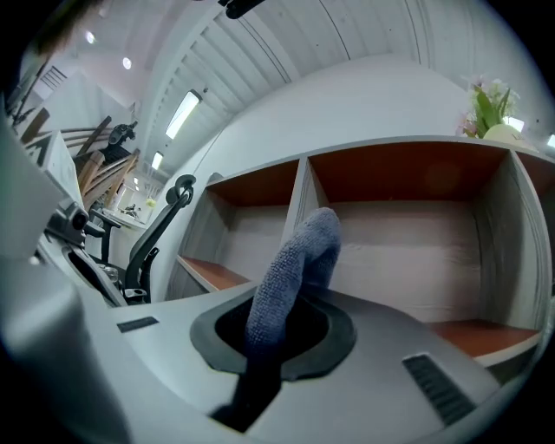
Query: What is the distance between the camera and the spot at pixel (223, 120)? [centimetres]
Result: about 161.9 cm
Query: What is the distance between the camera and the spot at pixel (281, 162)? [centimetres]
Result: about 19.5 cm
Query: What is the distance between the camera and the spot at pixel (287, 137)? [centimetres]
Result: about 46.9 cm
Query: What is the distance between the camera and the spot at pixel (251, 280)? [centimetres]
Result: about 29.4 cm
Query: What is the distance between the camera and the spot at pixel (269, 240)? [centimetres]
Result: about 31.7 cm
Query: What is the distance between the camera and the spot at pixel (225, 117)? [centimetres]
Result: about 157.6 cm
